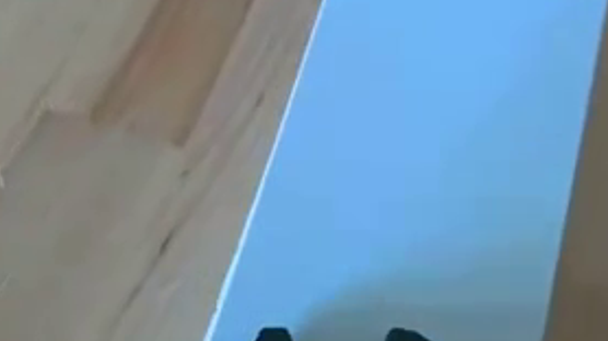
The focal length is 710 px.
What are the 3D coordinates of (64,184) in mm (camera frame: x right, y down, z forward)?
(-65, 4, 188)

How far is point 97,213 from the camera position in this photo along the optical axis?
0.184 m

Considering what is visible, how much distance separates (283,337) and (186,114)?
119 millimetres

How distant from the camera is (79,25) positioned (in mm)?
224

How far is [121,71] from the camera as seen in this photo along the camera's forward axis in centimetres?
21.5

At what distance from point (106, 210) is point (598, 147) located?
0.146 m

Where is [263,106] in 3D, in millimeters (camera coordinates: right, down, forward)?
(-12, -19, 213)

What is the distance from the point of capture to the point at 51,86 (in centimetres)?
20.8

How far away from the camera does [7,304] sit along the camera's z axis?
0.166 m

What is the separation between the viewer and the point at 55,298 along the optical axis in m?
0.168

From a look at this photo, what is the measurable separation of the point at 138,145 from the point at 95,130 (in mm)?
14

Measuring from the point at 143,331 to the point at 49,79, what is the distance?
8.7 centimetres

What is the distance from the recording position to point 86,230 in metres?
0.181

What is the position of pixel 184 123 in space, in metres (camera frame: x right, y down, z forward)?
(-0.035, -0.013, 0.206)

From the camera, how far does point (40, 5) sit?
0.228 m

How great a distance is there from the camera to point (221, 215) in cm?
18.9
